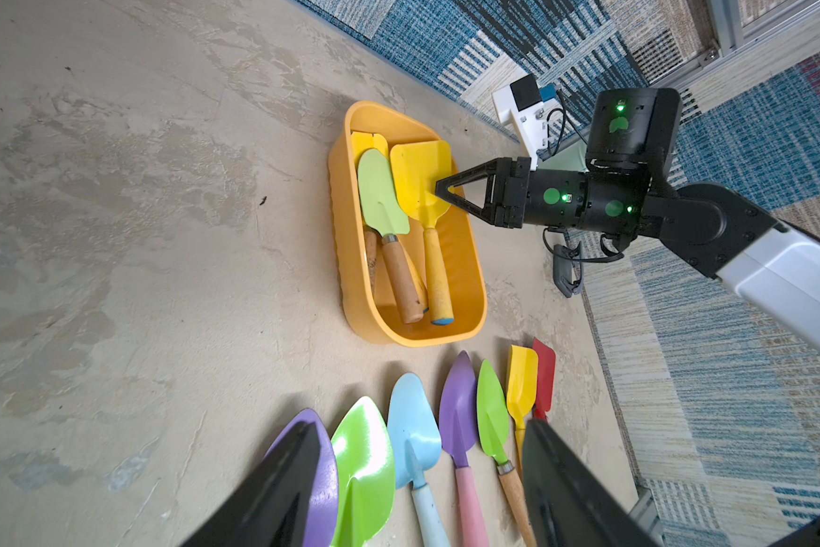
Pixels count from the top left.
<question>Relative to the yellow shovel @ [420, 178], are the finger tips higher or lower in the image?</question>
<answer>Lower</answer>
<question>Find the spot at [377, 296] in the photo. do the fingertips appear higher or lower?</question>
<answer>Lower</answer>
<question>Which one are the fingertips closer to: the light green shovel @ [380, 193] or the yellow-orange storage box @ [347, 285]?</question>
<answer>The yellow-orange storage box</answer>
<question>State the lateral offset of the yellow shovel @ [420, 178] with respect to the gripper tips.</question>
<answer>Left by 2 millimeters</answer>
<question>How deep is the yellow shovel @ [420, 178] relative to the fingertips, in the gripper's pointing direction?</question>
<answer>Roughly 304 millimeters</answer>
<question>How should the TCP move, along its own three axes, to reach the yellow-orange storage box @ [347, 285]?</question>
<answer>Left by 70 millimeters, down by 68 millimeters and forward by 191 millimeters</answer>
